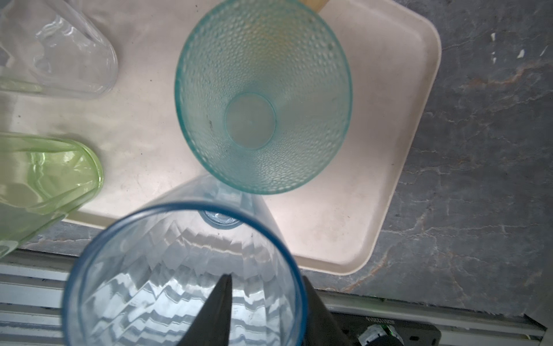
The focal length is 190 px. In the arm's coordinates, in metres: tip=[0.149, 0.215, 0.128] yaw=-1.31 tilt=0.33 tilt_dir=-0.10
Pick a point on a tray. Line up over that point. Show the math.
Tray: pixel (329, 215)
Where the gripper would land: (249, 205)
Offset right in the image ≈ 0.093 m
Offset up in the image ≈ -0.017 m
Image right, in the arm's axes = (cos(yaw), sin(yaw)) = (cos(-1.31), sin(-1.31)) = (0.258, -0.966)
Image up, in the arm's axes = (-sin(yaw), cos(yaw)) = (0.966, 0.258)
Move = offset right × image right + offset up × image up = 0.093 × (0.258, -0.966) + (-0.017) × (0.966, 0.258) = (0.008, -0.094) m
Goal = tip + move = (0.149, 0.215) + (0.008, -0.094) = (0.157, 0.121) m
Length of the move = √(0.008² + (-0.094)²) = 0.094 m
Lined up before the move (within 0.02 m)? 0.094 ≥ 0.02, so no
